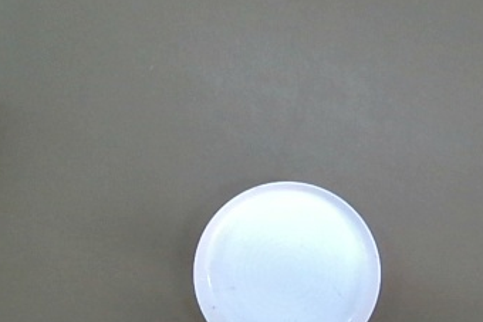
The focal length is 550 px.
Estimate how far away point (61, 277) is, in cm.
56.8
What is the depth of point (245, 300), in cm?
55.8
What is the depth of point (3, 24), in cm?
55.4
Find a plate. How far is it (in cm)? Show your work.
Location: (286, 264)
Endpoints: (193, 273), (380, 273)
Size in the image = 380 - 193 = 187 px
Real size ≈ 18.6 cm
Distance = focal length · real size / size in the image = 550 · 18.6 / 187 = 54.7 cm
